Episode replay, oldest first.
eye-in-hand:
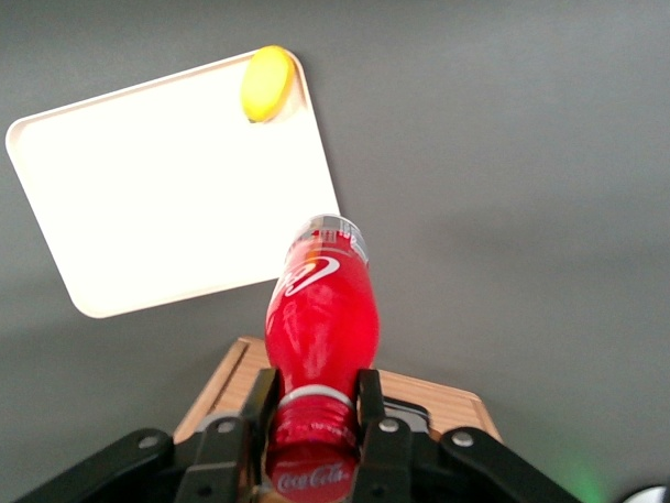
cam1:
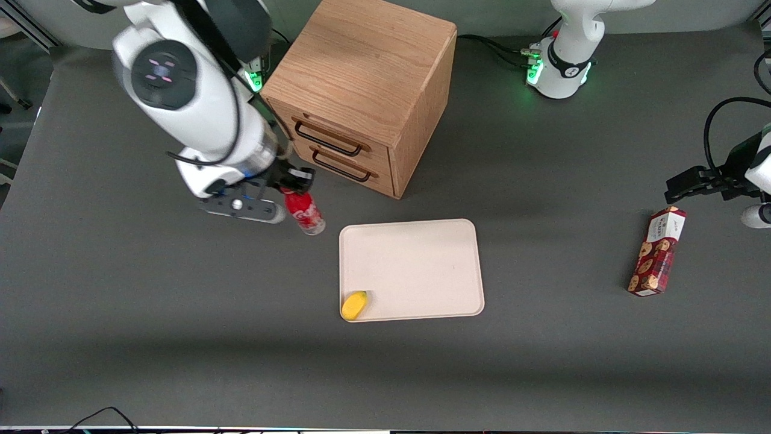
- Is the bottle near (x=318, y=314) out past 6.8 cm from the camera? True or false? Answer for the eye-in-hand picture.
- true
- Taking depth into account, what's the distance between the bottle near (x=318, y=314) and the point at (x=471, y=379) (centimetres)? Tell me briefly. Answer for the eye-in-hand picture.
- I'd say 48.6 cm.
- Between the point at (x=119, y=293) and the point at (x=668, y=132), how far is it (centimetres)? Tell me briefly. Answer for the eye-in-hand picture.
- Just about 71.5 cm.
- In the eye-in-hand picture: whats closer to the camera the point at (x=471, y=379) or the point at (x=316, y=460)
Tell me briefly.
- Closer: the point at (x=316, y=460)
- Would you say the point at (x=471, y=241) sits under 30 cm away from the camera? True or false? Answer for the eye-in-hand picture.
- false
